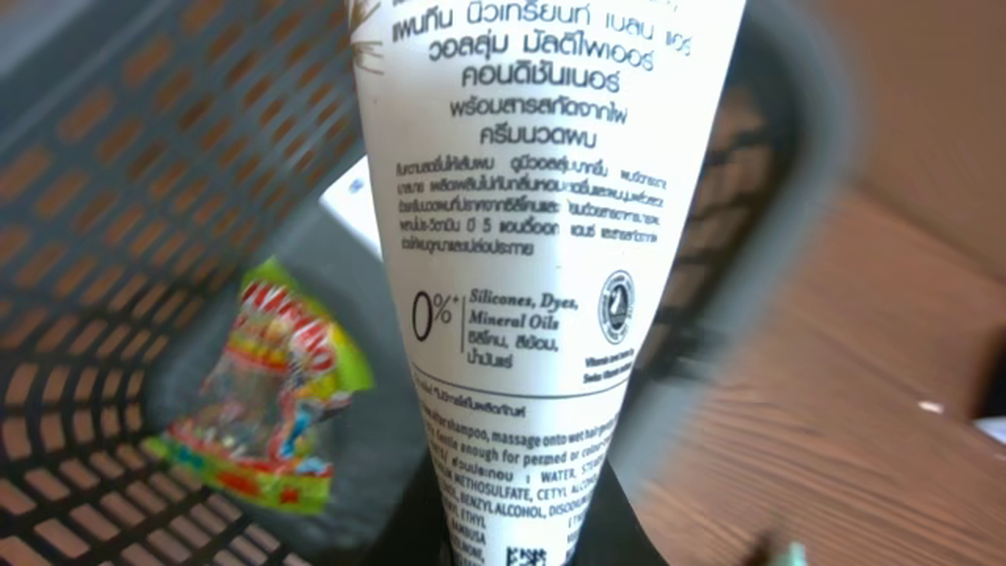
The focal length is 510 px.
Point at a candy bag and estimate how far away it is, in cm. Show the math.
Location: (288, 376)
Edges: (226, 489), (329, 315)
Size in pixels = √((329 − 226)² + (489 − 315)²) = 202 px
True size ≈ 14.9 cm
Depth = focal length × true size / size in pixels = 510 × 14.9 / 202 = 37.6 cm
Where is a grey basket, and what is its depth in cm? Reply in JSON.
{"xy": [179, 123], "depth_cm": 27.2}
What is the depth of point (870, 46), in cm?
42.5
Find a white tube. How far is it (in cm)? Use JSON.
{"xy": [539, 101], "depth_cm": 5.5}
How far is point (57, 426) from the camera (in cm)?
30.1
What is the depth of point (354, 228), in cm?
42.9
